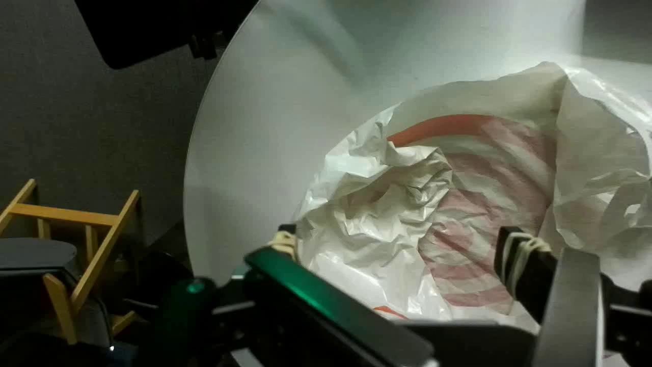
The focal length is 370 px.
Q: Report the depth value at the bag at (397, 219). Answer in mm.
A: 425 millimeters
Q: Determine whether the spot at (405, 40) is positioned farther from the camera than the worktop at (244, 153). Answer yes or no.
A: no
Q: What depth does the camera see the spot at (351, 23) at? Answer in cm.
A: 38.3 centimeters
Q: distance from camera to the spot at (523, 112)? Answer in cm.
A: 37.0 centimeters
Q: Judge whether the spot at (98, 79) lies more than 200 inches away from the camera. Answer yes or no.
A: no
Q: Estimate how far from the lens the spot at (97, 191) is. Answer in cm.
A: 247.1 centimeters
